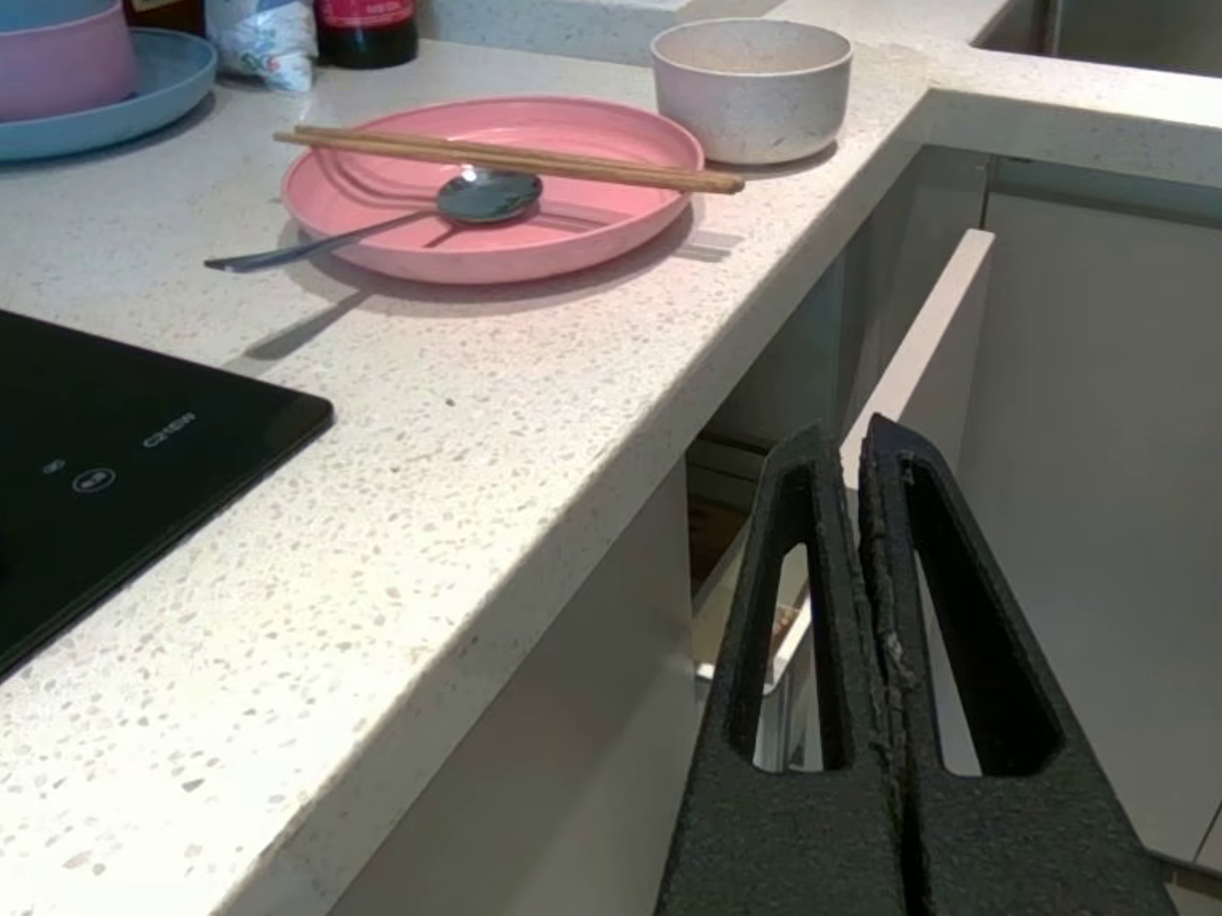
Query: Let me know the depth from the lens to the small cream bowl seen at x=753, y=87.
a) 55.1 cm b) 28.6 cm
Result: a
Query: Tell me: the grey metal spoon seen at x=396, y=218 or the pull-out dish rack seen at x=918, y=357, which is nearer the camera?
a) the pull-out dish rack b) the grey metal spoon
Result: b
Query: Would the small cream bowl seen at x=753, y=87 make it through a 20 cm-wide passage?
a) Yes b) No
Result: a
